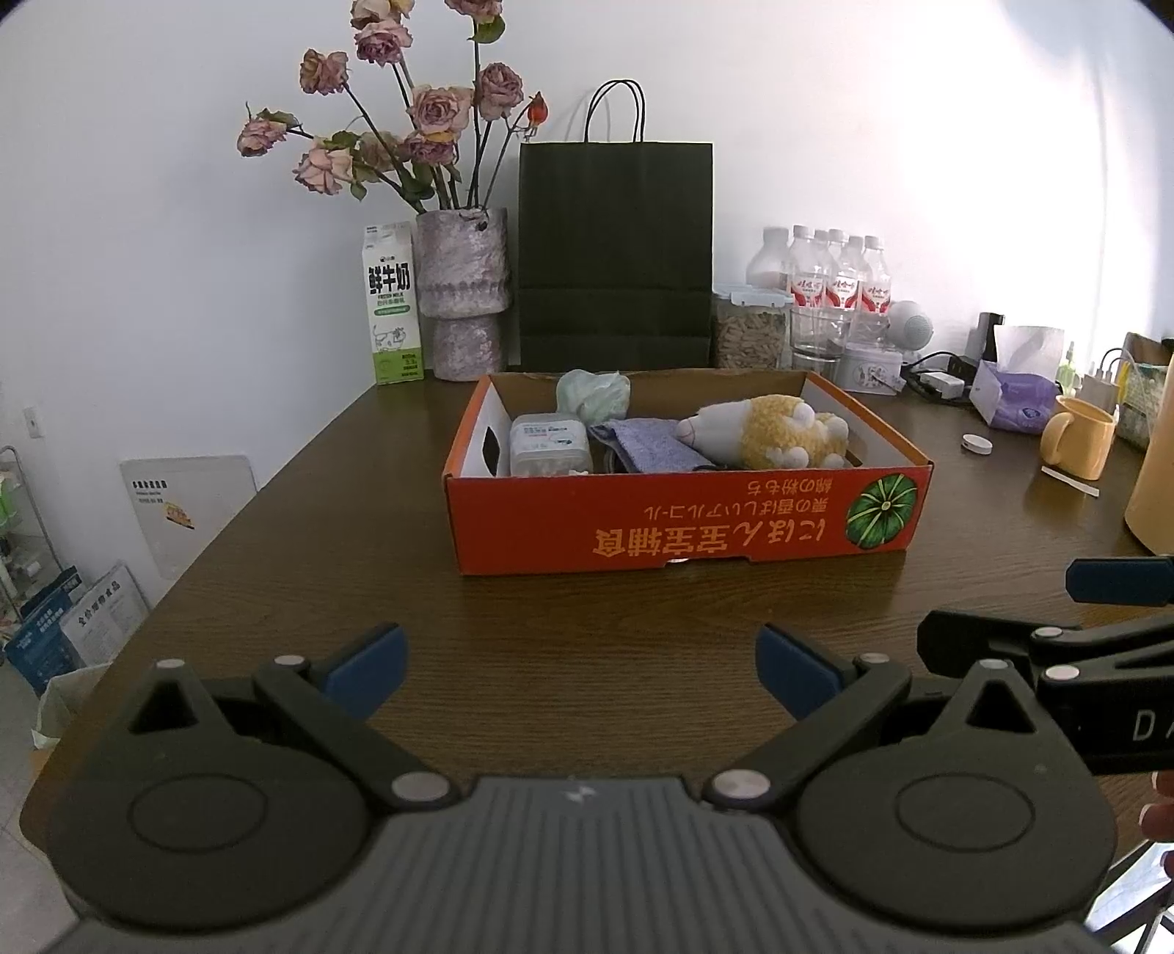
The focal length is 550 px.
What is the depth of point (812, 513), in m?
0.337
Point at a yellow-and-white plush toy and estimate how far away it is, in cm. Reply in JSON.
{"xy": [771, 434], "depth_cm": 37.6}
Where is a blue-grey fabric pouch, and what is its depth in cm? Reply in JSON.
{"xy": [650, 445], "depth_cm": 41.4}
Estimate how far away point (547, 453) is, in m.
0.422
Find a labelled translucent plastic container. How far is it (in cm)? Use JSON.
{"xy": [551, 445], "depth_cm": 42.9}
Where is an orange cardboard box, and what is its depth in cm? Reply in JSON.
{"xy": [683, 525], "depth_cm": 33.6}
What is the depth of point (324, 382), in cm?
86.6
